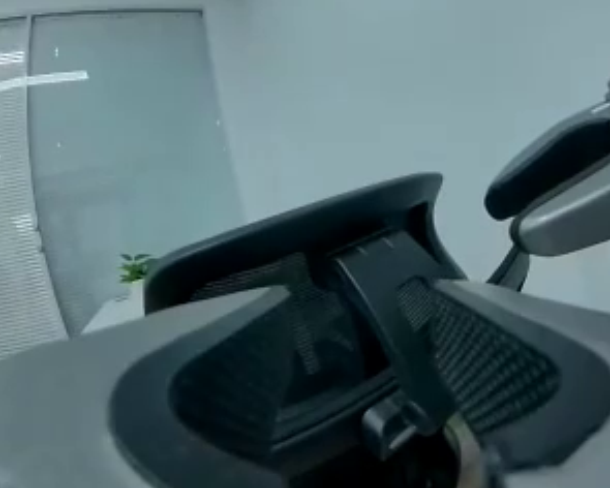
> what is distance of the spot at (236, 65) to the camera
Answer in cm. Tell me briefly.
Looking through the camera, the spot at (236, 65) is about 200.6 cm away.
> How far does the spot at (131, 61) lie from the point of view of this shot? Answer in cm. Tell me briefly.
The spot at (131, 61) is at a depth of 170.0 cm.
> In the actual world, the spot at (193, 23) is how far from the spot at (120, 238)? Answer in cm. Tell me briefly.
The spot at (193, 23) and the spot at (120, 238) are 155.4 cm apart.
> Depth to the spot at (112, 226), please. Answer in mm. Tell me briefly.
The spot at (112, 226) is at a depth of 1753 mm.
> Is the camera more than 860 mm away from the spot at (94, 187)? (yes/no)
yes
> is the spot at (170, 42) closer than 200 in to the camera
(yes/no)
yes
